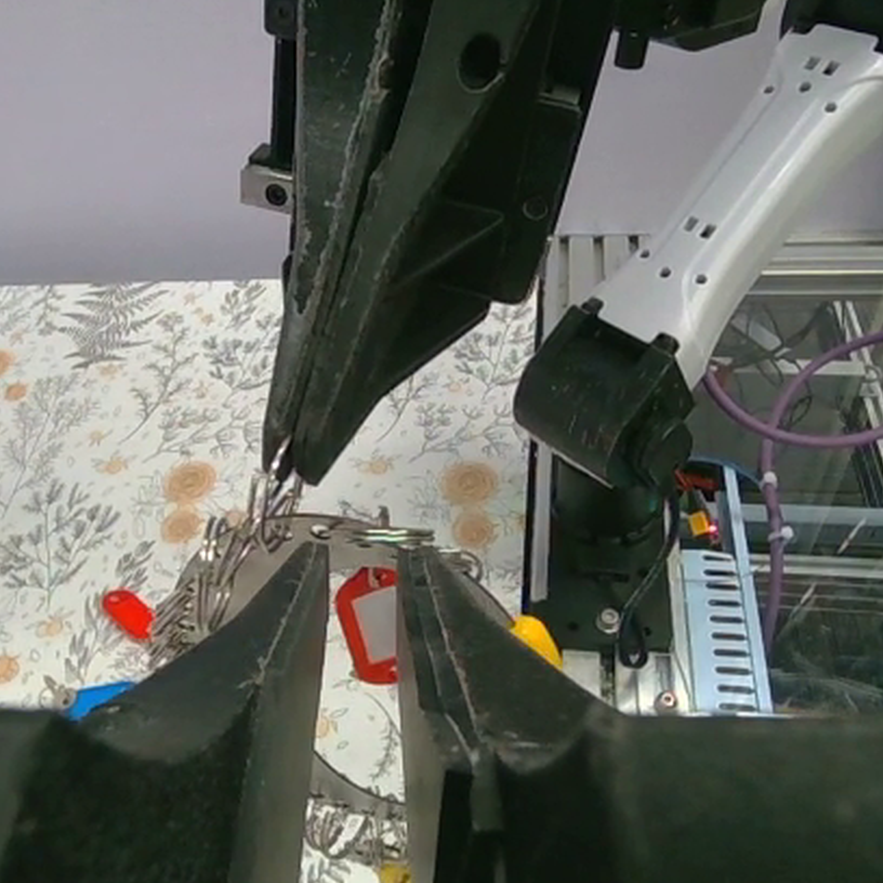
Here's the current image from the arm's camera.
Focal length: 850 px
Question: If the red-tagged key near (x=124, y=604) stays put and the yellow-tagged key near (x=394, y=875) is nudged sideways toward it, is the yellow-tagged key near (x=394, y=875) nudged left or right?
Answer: Left.

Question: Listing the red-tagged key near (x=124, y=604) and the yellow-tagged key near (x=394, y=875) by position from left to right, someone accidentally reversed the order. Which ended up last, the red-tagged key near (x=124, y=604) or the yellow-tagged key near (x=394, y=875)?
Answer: The red-tagged key.

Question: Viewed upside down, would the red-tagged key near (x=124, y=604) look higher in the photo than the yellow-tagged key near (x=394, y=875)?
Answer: No.

